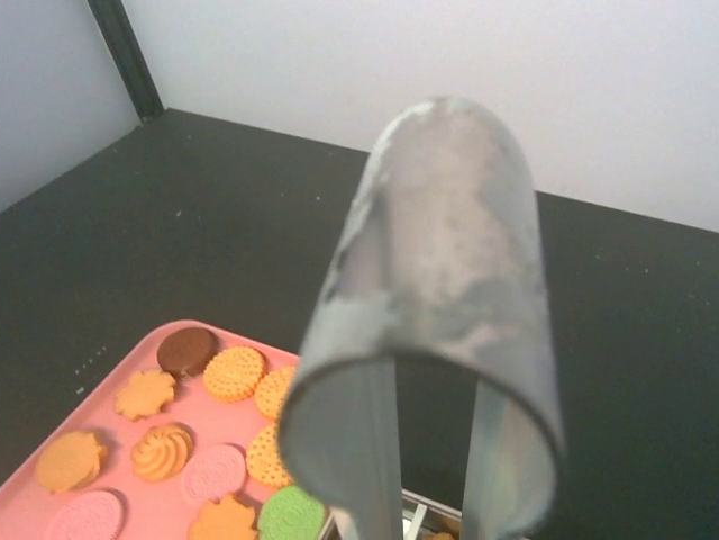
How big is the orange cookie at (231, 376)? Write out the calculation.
Real size ≈ 4.6 cm
Opposite edges: (218, 400), (247, 348)
Size in pixels = sqrt((247 - 218)^2 + (400 - 348)^2) = 60 px
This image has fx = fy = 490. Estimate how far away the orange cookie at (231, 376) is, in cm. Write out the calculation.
Distance from the camera = focal length * real size / size in pixels = 490 * 4.6 / 60 = 37.6 cm
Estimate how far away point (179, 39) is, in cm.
65.9
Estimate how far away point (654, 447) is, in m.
0.354
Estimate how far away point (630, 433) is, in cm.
36.1
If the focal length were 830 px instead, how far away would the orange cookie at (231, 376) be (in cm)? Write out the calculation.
Distance from the camera = focal length * real size / size in pixels = 830 * 4.6 / 60 = 63.6 cm
